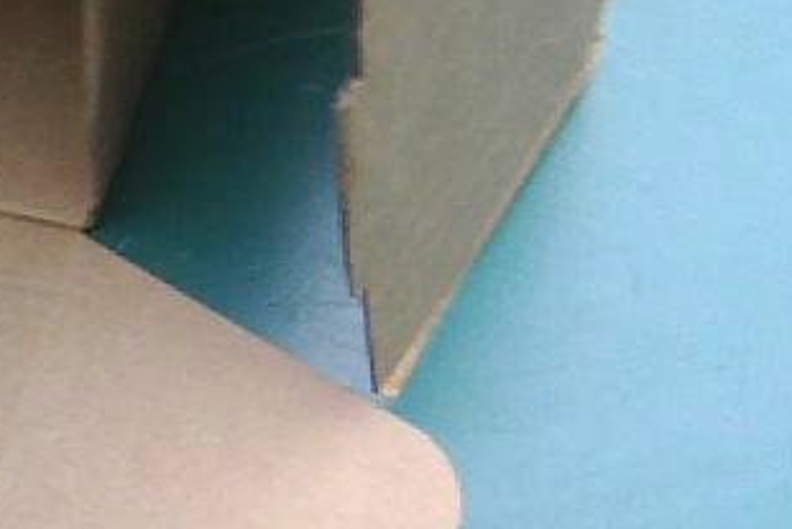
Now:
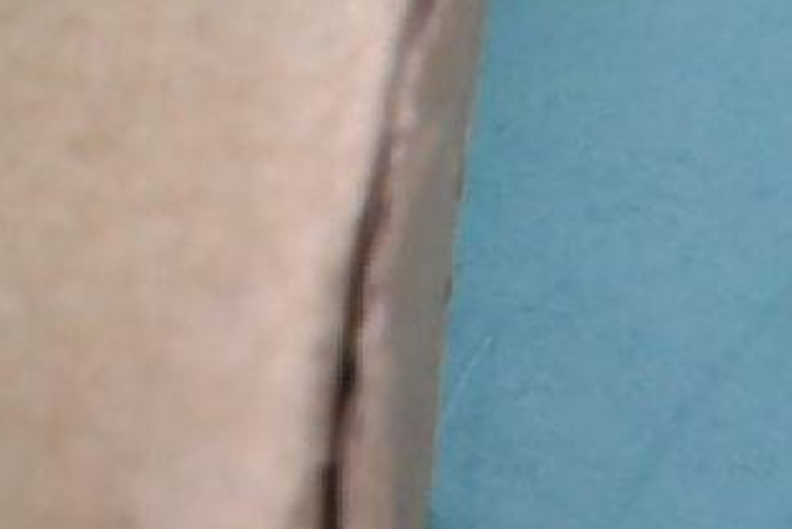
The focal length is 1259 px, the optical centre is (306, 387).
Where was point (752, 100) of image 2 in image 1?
out of view
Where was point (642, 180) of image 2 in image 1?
out of view
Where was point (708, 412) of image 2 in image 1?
out of view
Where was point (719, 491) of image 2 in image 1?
out of view
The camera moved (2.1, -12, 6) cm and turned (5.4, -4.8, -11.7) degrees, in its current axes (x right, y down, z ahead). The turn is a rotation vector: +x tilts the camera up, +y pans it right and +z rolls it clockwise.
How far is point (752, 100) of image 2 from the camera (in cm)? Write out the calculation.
Same point in image 1: out of view, so can't triangulate
Depth by eye ≈ 28.4 cm
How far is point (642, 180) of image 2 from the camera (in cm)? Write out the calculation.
Same point in image 1: out of view, so can't triangulate
Depth by eye ≈ 27.9 cm
